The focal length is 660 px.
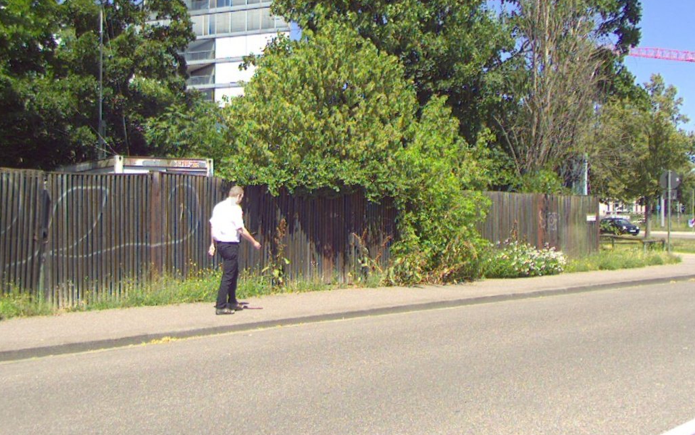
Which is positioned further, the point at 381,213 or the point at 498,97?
the point at 498,97

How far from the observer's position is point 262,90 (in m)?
17.5

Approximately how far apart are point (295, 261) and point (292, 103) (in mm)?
4944

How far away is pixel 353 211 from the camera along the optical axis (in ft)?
46.7

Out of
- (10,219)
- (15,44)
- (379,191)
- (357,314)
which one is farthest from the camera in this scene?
(15,44)

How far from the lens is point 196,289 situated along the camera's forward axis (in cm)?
1069

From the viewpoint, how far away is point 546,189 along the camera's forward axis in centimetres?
1988

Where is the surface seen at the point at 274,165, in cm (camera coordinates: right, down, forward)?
(-141, -96, 1263)

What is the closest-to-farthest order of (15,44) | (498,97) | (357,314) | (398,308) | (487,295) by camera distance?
1. (357,314)
2. (398,308)
3. (487,295)
4. (498,97)
5. (15,44)

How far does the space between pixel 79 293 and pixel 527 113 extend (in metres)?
15.3

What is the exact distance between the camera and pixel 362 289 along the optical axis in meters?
12.3

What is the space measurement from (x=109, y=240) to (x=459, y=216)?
8.31 metres

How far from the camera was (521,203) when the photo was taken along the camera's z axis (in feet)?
62.3

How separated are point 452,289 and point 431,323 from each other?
3448mm

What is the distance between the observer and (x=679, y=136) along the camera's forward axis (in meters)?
37.6

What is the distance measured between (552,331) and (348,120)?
9.14m

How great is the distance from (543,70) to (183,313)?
17.0 m

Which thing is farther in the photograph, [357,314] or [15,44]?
[15,44]

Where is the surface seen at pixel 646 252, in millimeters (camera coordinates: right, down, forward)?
(9133, 999, 22578)

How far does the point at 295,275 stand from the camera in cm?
1251

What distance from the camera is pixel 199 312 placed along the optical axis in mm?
9242

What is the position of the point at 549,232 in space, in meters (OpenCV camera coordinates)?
(5.54, 0.39, 19.89)

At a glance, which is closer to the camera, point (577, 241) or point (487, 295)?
point (487, 295)
